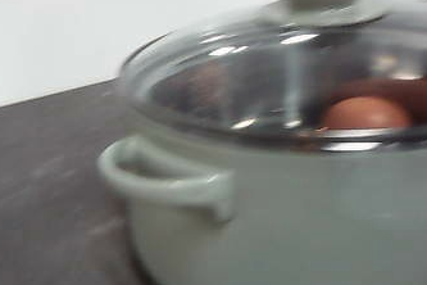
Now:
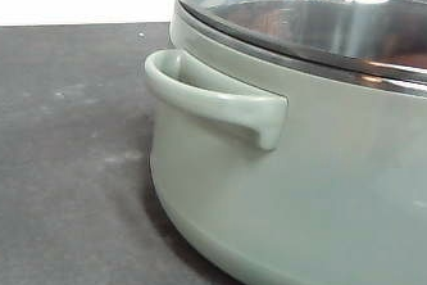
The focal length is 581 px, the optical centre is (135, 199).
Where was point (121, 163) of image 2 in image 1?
[106, 233]
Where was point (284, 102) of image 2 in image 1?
[231, 175]
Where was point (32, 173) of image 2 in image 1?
[25, 261]
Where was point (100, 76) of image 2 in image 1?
[76, 146]
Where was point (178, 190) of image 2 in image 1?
[160, 260]
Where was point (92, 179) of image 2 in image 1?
[82, 254]
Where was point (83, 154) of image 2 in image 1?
[71, 230]
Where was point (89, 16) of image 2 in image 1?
[56, 85]
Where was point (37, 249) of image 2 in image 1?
out of view
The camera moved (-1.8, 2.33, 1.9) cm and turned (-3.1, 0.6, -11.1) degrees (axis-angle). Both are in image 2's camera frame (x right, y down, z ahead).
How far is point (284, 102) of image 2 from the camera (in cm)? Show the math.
Same point in image 1: (231, 175)
Lens distortion: small
With the camera's turn undone = (231, 175) rotated by (3.1, -0.6, 11.1) degrees = (231, 162)
Disparity in y = 162 - 102 = 60 px
Pixels from centre = 162 - 199 = -37 px
Depth = (focal length * move down - pixels from centre * move ahead) / disparity = (581 * 2.33 - (-37) * 1.9) / 60 = (1353.73 - (-70.3)) / 60 = 1424.03 / 60 = 23.7 cm
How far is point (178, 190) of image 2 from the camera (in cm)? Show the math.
Same point in image 1: (160, 260)
Lens distortion: small
With the camera's turn undone = (160, 260) rotated by (3.1, -0.6, 11.1) degrees = (145, 232)
Disparity in y = 232 - 190 = 42 px
Pixels from centre = 232 - 199 = 33 px
Depth = (focal length * move down - pixels from centre * move ahead) / disparity = (581 * 2.33 - 33 * 1.9) / 42 = (1353.73 - 62.7) / 42 = 1291.03 / 42 = 30.7 cm
